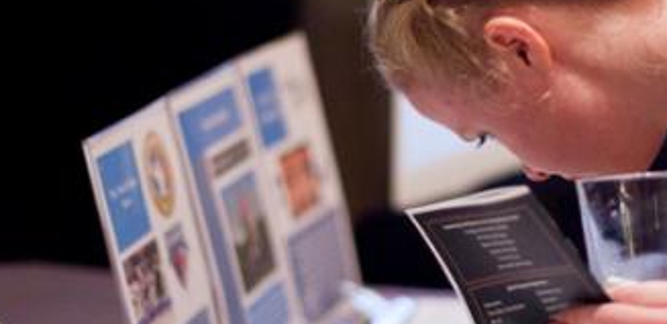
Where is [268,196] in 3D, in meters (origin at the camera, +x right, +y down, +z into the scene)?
(-0.08, 0.04, 2.03)

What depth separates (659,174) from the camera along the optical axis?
1.33 meters

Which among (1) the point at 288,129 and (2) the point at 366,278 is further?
(2) the point at 366,278

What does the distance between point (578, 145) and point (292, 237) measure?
28.0 inches

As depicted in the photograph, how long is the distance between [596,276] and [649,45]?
0.19 meters

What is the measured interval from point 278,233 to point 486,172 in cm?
152

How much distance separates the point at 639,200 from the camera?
4.39ft

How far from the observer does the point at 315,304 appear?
214 cm

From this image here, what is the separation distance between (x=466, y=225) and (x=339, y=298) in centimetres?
89

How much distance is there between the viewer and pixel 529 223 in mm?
1345

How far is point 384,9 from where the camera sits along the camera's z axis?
1.46 metres

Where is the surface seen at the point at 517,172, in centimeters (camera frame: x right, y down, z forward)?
(37, 2, 346)

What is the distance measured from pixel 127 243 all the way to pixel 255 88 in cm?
49

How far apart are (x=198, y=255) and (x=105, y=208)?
0.74 ft

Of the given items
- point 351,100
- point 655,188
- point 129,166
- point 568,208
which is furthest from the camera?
point 351,100

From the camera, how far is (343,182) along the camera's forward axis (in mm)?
3133

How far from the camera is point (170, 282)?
170 centimetres

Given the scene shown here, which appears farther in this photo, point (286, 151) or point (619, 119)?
point (286, 151)

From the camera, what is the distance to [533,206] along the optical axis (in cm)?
134

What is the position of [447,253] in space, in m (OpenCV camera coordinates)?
(0.09, 0.07, 1.36)

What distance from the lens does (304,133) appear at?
2193mm

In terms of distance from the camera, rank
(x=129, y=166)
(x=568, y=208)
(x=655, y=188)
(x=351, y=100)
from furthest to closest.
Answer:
1. (x=351, y=100)
2. (x=568, y=208)
3. (x=129, y=166)
4. (x=655, y=188)

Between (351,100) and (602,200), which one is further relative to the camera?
(351,100)
